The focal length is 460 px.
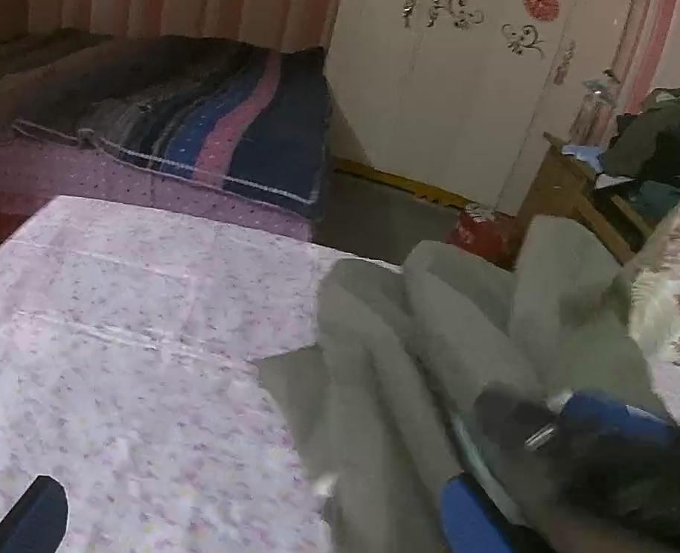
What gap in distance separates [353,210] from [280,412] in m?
2.030

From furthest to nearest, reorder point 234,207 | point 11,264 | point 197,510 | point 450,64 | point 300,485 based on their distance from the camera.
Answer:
point 450,64 > point 234,207 > point 11,264 > point 300,485 > point 197,510

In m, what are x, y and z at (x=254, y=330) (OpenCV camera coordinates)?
(-0.065, 0.040, 0.341)

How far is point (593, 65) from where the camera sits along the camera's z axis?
221.4 centimetres

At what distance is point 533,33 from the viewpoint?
2.159 metres

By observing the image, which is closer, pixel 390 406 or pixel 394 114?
pixel 390 406

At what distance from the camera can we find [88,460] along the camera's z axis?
214mm

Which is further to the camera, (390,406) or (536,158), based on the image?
(536,158)

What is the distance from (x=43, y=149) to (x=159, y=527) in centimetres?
123.4

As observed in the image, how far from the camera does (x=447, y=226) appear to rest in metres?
2.481

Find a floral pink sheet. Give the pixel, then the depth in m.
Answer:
(72, 397), 0.244 m

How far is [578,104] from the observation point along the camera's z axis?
2.346m

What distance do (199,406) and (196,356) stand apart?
4.3cm

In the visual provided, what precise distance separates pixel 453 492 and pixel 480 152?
106.59 inches

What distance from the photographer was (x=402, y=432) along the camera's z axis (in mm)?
247

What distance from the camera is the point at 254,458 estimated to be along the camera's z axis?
0.830 ft

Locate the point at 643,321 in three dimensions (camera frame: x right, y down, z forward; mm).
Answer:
(471, 44, 592)

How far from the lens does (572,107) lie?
2.358 metres
